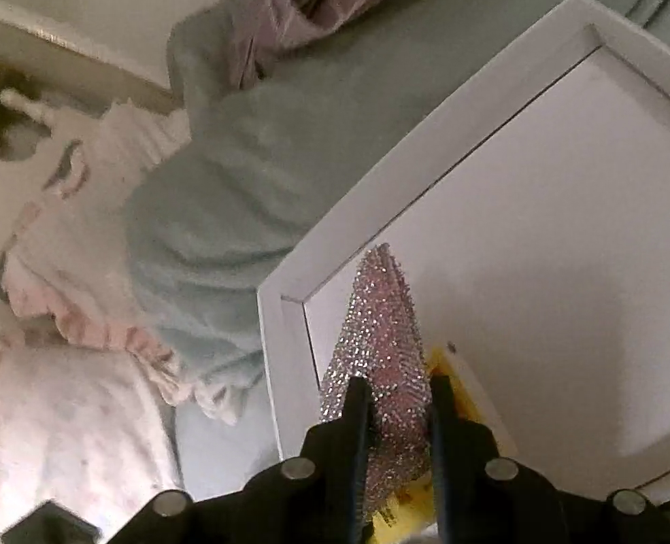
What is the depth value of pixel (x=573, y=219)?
159 millimeters.

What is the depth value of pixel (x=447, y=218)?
218 millimeters.

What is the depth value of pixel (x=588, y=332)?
140 millimeters.

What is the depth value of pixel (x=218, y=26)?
577 millimeters.

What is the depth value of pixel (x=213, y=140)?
304 millimeters.

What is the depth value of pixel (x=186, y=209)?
302 millimeters.

